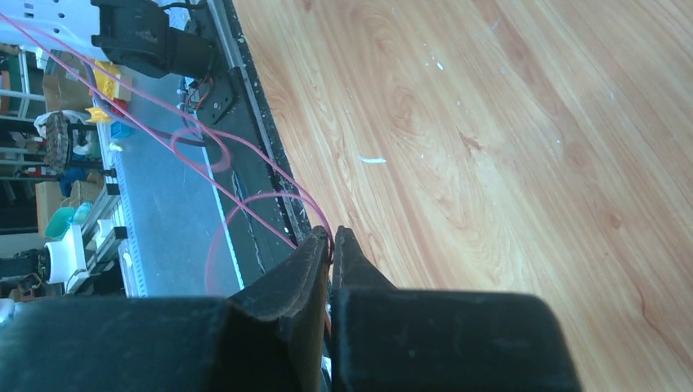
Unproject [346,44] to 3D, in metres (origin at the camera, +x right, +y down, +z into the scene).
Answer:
(0.004, -0.159, 0.371)

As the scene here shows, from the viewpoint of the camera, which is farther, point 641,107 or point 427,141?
point 427,141

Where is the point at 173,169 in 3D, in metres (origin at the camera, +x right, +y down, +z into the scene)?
(-0.306, -0.044, 0.631)

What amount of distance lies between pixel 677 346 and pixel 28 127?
16.445 feet

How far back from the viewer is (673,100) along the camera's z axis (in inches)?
8.16

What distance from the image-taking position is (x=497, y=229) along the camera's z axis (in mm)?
274

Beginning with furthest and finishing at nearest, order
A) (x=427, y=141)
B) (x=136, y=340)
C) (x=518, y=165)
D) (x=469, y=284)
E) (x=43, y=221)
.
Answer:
1. (x=43, y=221)
2. (x=427, y=141)
3. (x=469, y=284)
4. (x=518, y=165)
5. (x=136, y=340)

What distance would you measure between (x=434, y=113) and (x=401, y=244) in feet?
0.405

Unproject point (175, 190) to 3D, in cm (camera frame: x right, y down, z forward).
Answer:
(-30.2, -0.6, 62.9)

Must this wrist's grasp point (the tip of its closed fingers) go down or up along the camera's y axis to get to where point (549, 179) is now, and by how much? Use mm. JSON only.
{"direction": "up", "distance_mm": 29}

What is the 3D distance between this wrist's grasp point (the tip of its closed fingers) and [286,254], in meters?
0.299

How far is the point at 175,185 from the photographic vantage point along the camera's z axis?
0.629 metres

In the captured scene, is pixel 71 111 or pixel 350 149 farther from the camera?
pixel 71 111

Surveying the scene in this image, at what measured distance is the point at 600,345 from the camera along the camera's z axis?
23.1cm

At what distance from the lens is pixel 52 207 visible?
3.186m

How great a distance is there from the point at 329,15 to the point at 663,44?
0.294 metres

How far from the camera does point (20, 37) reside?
40.0 centimetres

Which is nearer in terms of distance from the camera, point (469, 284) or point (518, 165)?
point (518, 165)

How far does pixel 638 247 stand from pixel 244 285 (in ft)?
1.421

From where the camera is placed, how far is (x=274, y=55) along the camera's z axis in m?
0.451

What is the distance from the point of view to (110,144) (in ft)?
2.616

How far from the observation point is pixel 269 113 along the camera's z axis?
18.15 inches

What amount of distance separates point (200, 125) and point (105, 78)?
414 mm

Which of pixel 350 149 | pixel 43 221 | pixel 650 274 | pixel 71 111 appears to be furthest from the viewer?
pixel 43 221

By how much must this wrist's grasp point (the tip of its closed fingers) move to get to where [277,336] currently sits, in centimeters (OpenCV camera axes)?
(-0.3, 0.2, -10.1)

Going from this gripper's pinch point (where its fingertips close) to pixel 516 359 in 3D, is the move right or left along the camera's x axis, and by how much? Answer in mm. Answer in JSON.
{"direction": "right", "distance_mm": 21}

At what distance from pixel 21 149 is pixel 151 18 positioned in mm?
4912
